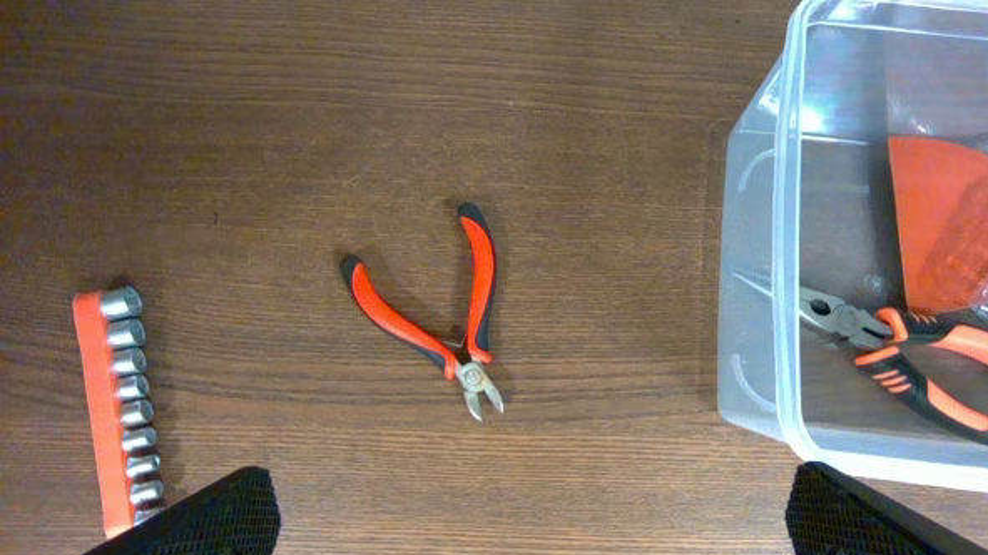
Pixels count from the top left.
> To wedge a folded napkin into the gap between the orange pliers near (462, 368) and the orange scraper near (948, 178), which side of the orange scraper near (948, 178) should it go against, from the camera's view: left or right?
left
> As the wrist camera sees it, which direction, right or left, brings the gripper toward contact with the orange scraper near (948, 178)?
right
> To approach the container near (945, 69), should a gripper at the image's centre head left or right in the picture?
right
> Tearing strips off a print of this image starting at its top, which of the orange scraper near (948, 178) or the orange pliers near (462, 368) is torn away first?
the orange scraper
